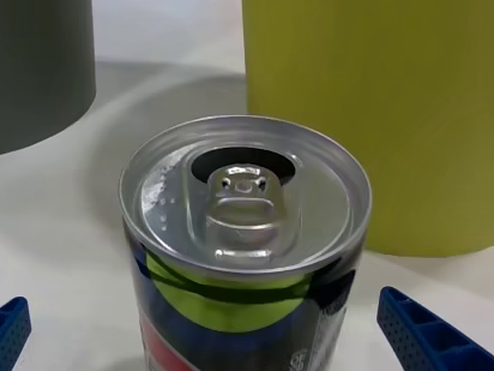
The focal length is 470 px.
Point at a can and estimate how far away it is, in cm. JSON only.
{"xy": [245, 263], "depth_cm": 8.3}
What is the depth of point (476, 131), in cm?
17.2
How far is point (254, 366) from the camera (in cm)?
9.5
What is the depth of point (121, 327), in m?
0.191
